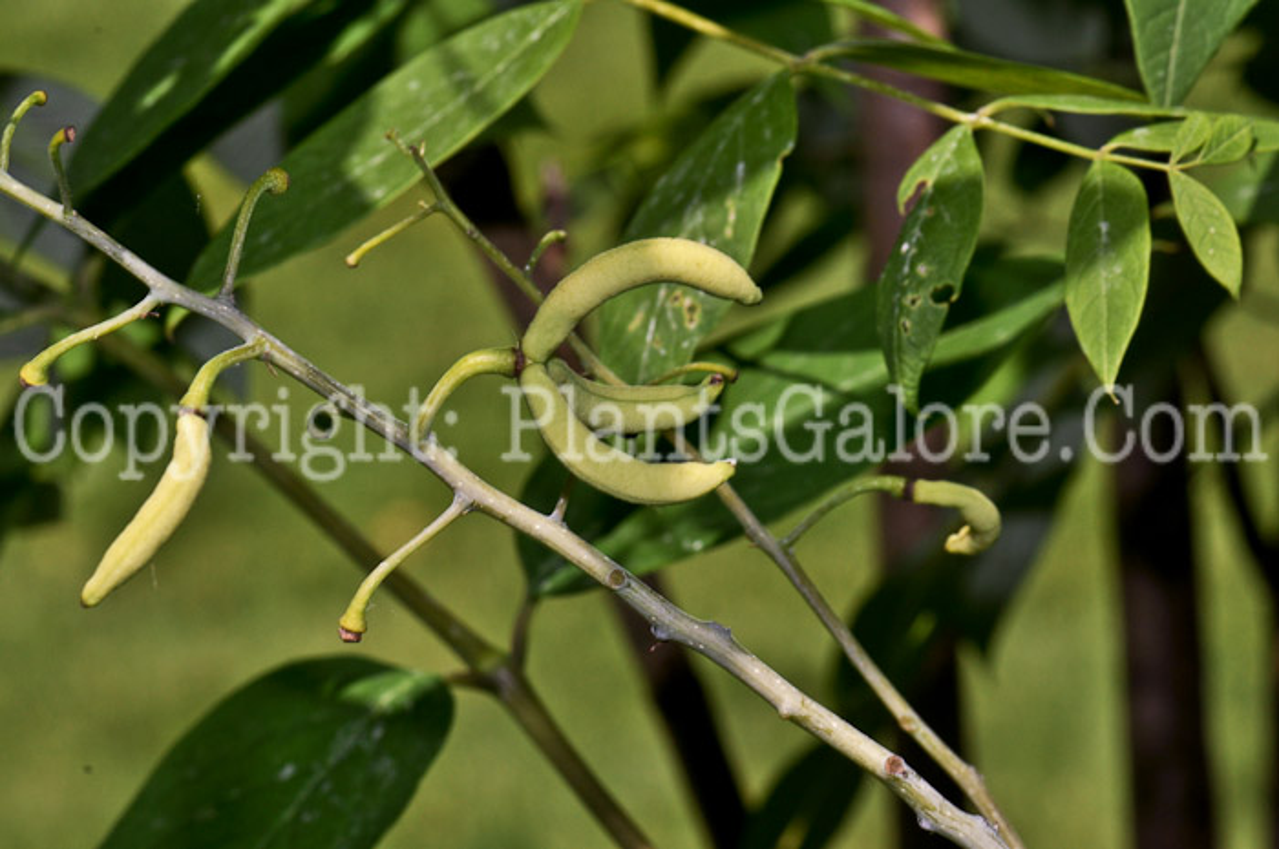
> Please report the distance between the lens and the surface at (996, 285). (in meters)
I'd estimate 0.51 meters.
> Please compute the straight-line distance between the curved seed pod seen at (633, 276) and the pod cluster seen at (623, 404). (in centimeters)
It comes to 2 centimeters.
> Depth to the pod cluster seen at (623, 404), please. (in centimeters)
Roughly 38 centimeters from the viewpoint.
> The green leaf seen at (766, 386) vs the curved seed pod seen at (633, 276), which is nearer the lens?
The nearer one is the curved seed pod.
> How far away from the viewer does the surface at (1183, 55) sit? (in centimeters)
Maybe 44 centimeters.
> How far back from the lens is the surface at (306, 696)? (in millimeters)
I'd say 512 millimeters.
